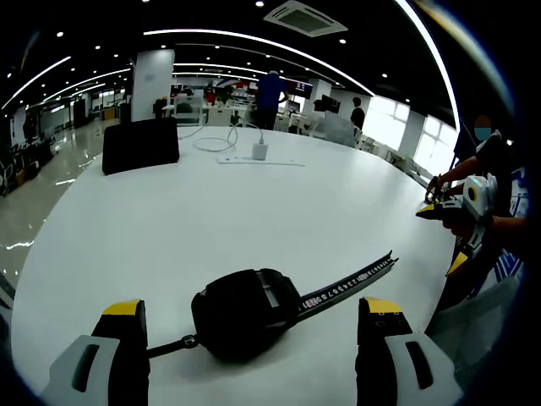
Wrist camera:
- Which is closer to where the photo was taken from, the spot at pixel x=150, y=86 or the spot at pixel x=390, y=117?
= spot at pixel x=150, y=86
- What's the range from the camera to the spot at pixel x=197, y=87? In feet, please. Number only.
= 15.7
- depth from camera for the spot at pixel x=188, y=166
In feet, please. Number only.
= 1.4
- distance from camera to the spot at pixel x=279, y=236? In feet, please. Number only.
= 0.9
